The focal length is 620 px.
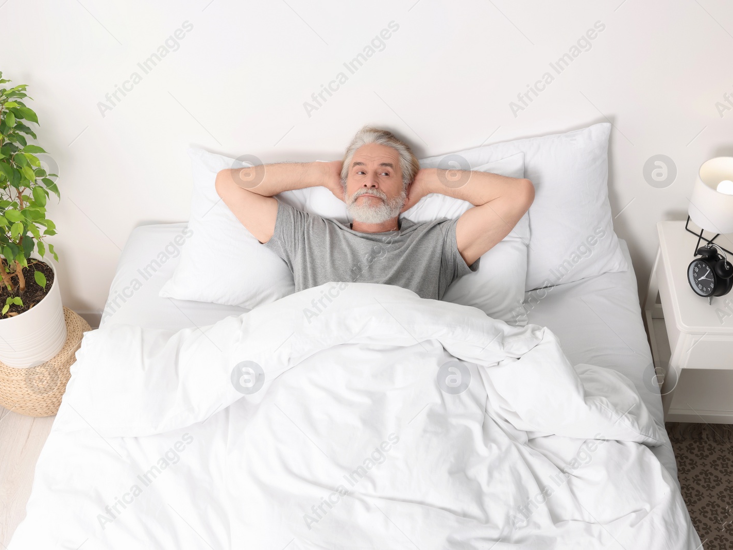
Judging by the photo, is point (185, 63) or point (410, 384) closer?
point (410, 384)

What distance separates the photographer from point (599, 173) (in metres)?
1.85

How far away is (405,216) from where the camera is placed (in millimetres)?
1883

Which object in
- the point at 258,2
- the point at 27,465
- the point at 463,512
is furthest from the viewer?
the point at 27,465

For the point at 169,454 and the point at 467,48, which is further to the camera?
the point at 467,48

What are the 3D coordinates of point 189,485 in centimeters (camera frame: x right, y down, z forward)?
(-38, 46, 133)

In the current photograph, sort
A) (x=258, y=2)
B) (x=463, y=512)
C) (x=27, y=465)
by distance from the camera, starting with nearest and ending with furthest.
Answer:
1. (x=463, y=512)
2. (x=258, y=2)
3. (x=27, y=465)

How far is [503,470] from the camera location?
1.30 meters

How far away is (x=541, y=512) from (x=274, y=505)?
542 millimetres

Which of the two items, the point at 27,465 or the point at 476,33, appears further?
the point at 27,465

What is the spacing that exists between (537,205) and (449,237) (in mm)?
300

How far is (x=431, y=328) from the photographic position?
140cm

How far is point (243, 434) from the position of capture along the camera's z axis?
136 centimetres

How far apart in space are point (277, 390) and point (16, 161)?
1021 millimetres

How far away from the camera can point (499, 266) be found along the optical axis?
1777mm

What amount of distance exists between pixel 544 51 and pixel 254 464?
4.28 ft

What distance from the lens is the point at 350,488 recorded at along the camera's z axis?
1.27 metres

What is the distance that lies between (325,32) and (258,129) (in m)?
0.37

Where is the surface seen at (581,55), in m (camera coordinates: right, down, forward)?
(0.59, -0.60, 1.71)

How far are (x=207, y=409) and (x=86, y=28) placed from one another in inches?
44.2

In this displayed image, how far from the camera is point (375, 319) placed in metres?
1.39

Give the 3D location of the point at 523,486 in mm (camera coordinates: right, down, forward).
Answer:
(326, 441, 1298)

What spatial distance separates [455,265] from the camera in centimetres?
180
